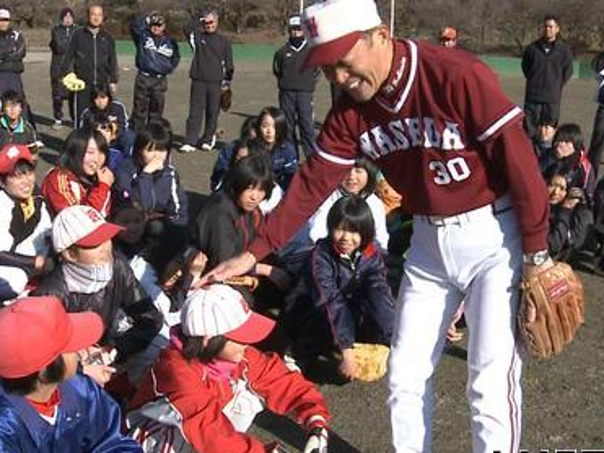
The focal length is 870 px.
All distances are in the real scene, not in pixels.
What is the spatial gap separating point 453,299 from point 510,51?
33.4 m

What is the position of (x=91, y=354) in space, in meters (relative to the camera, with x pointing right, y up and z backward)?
(-1.04, -0.64, -4.29)

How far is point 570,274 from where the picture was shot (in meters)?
3.28

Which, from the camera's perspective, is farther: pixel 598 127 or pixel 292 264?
pixel 598 127

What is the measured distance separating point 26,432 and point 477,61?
6.68 ft

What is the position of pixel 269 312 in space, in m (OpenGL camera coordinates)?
(-0.23, -0.60, -6.16)

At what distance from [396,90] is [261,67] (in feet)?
79.2

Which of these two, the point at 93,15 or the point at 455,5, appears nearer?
the point at 93,15

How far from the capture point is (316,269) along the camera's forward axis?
529 cm

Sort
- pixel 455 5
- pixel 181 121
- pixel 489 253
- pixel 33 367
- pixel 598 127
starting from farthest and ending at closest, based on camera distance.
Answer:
1. pixel 455 5
2. pixel 181 121
3. pixel 598 127
4. pixel 489 253
5. pixel 33 367

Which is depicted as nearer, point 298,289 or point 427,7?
point 298,289

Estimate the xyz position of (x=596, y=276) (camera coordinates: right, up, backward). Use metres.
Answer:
(2.43, -0.41, -7.46)

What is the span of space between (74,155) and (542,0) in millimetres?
33816

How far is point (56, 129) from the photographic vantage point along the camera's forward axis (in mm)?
13704

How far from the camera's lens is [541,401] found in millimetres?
5154

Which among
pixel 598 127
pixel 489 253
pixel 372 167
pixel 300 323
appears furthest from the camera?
pixel 598 127

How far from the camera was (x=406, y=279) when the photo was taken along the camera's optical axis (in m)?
3.60

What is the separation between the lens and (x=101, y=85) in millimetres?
12171

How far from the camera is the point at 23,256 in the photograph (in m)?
5.45

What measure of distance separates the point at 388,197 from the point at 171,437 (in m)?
3.99

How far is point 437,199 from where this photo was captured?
3267 millimetres

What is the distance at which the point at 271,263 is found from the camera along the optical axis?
6.10 metres

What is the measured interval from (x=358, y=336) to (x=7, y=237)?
2331mm
